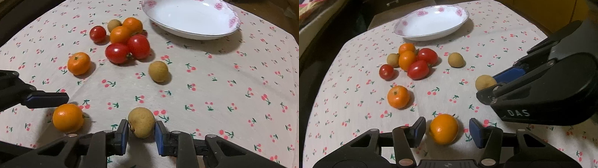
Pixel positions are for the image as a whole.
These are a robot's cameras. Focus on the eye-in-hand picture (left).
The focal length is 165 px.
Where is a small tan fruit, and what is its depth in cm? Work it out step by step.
Location: (142, 122)
Opposite edges: (137, 107), (147, 137)
Span in pixels = sqrt((147 - 137)**2 + (137 - 107)**2) = 32 px
True span ~ 2.9 cm
Distance = focal length * true span / span in pixels = 165 * 2.9 / 32 = 15.0 cm
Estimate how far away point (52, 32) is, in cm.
28.8
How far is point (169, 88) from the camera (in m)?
0.206
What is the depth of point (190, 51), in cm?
24.0
